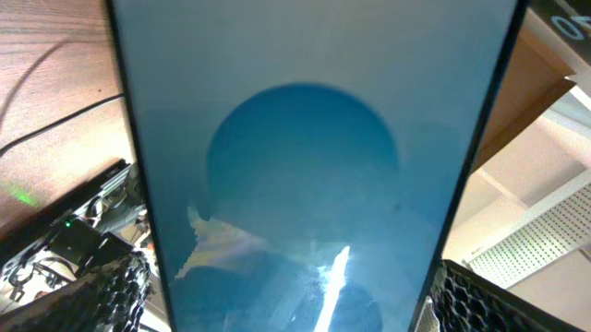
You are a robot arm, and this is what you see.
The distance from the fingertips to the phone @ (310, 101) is 5.5 centimeters.
